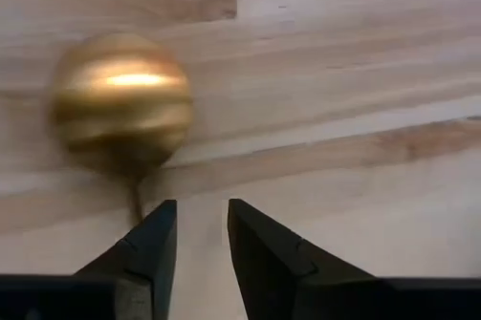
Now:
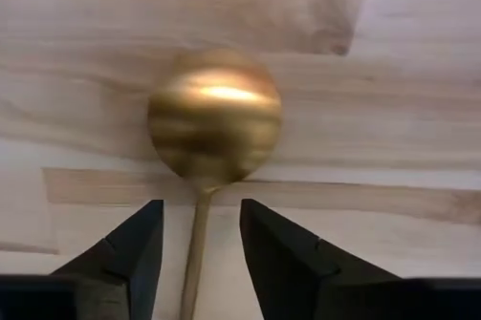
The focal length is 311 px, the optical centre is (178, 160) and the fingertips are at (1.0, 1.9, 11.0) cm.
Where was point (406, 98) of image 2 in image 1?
[307, 51]
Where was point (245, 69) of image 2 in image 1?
[143, 51]
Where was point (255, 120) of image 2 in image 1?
[167, 103]
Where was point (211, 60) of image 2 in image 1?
[106, 48]
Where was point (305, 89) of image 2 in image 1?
[206, 59]
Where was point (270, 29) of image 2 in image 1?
[153, 5]
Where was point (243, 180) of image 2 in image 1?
[166, 167]
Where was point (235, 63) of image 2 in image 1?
[132, 46]
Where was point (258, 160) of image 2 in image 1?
[177, 143]
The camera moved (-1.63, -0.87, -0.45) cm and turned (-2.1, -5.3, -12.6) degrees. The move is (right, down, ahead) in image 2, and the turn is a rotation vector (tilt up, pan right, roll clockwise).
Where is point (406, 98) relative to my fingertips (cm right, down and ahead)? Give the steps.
Match in image 1: (307, 51)
Lens distortion: small
Corrected for the turn = (307, 51) rotated by (2.1, 5.3, 12.6) degrees = (368, 69)
Shift in x = 368 - 406 = -38 px
Pixels from centre = 368 - 178 = 190 px
Depth = (focal length · move right - pixels from centre · move ahead) / shift = (311 · (-1.63) - 190 · (-0.45)) / (-38) = (-506.93 - (-85.5)) / (-38) = -421.43 / (-38) = 11.1 cm
Right of the camera ≈ 8.3 cm
Down from the camera ≈ -2.2 cm
From the fingertips = (right, down, depth) - fingertips = (8.3, -2.2, 11.1) - (1.0, 1.9, 11.0) = (7.3, -4.1, 0.1) cm
Between the fingers? no
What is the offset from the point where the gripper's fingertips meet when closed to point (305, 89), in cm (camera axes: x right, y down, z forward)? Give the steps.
Match in image 1: (206, 59)
Lens distortion: small
Corrected for the turn = (206, 59) rotated by (2.1, 5.3, 12.6) degrees = (259, 57)
Shift in x = 259 - 305 = -46 px
Pixels from centre = 259 - 178 = 81 px
Depth = (focal length · move right - pixels from centre · move ahead) / shift = (311 · (-1.63) - 81 · (-0.45)) / (-46) = (-506.93 - (-36.45)) / (-46) = -470.48 / (-46) = 10.2 cm
Right of the camera = (x - centre x) · depth / focal length = (305 - 178) · 10.2 / 311 = 4.2 cm
Down from the camera = (y - centre y) · depth / focal length = (89 - 160) · 10.2 / 311 = -2.3 cm
From the fingertips = (right, down, depth) - fingertips = (4.2, -2.3, 10.2) - (1.0, 1.9, 11.0) = (3.2, -4.2, -0.8) cm
Between the fingers? no
